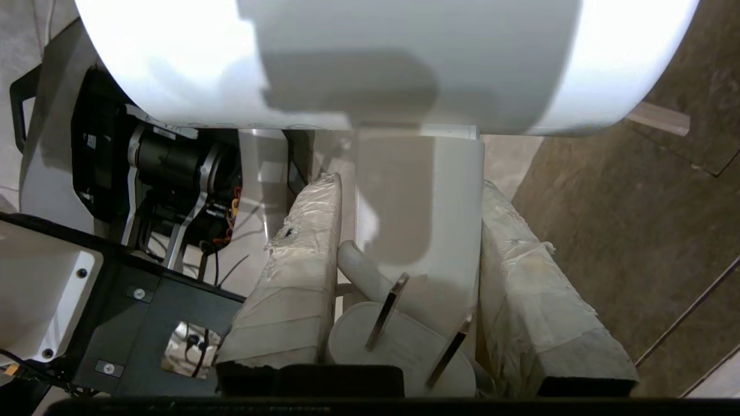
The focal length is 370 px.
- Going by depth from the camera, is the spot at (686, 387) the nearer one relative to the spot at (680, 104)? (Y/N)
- Y
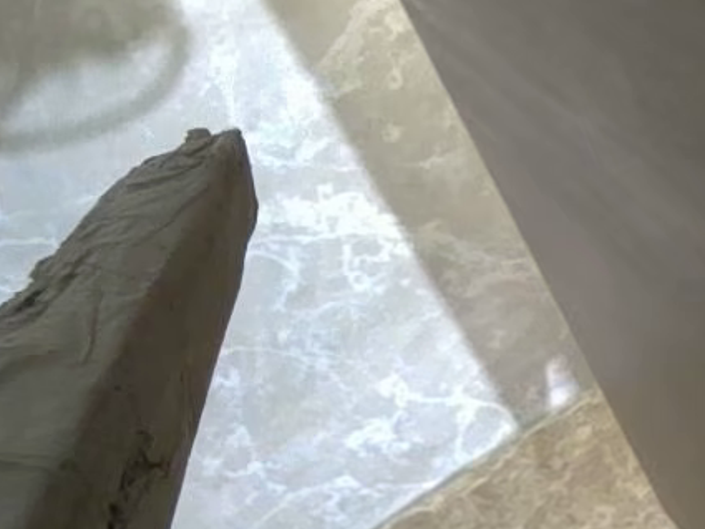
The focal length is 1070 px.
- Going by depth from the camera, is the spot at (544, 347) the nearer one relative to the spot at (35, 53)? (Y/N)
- N
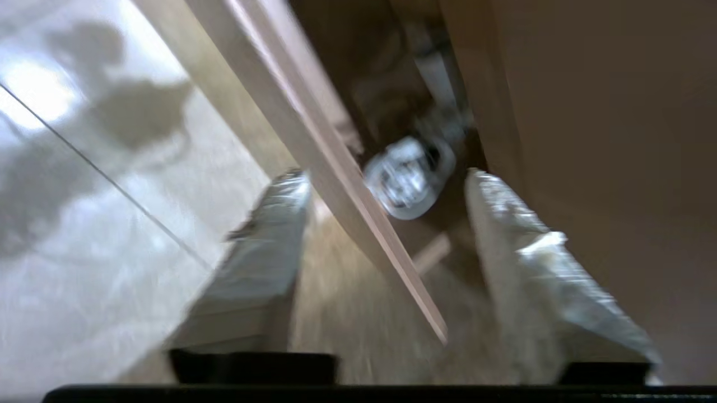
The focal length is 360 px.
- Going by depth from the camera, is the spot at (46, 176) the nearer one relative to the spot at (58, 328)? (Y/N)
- Y
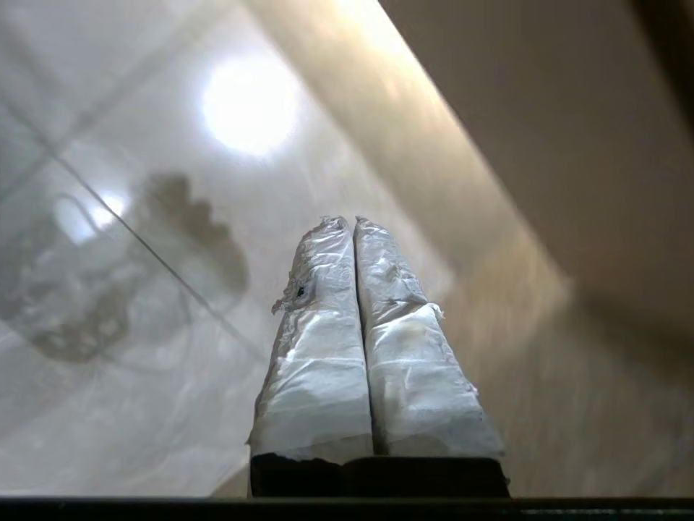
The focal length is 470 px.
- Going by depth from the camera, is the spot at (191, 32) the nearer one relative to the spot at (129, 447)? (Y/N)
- Y
